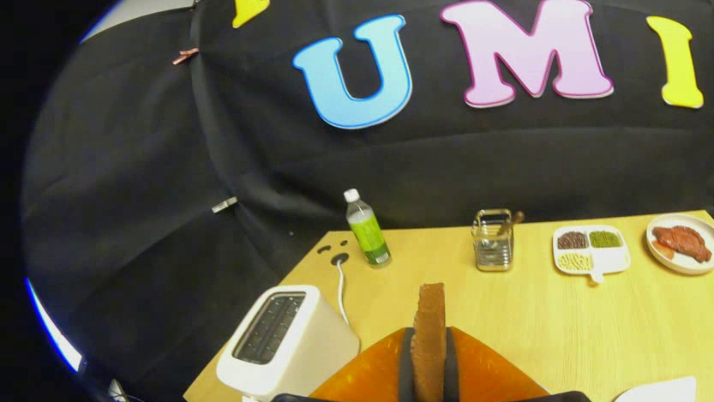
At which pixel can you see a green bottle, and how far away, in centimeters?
[367,230], 62.1 centimeters

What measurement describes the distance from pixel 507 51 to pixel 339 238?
731 millimetres

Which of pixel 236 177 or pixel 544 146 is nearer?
pixel 544 146

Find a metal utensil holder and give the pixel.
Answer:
(494, 242)

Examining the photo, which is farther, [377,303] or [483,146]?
[483,146]

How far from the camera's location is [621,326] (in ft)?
0.768

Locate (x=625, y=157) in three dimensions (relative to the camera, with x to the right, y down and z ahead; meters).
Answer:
(0.597, -0.137, 0.419)

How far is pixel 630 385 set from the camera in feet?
0.467

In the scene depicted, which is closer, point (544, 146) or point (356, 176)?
point (544, 146)

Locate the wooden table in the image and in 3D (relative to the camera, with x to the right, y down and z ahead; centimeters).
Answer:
[604, 328], at (35.2, 21.9, 25.1)

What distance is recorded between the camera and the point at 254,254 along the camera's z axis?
1.055m

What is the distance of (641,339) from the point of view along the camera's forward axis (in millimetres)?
190

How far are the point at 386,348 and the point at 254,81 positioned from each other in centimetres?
94.3

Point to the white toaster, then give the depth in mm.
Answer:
(285, 343), 279 mm

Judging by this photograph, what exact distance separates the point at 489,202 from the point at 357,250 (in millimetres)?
379

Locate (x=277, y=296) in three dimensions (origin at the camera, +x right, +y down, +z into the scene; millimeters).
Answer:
(-131, 161, 401)

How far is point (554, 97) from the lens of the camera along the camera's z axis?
0.455 metres

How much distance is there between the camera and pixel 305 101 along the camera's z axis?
2.482ft

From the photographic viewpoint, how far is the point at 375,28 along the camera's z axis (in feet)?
1.859

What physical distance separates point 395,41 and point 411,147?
1.024 feet

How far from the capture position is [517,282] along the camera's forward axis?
43.0 cm
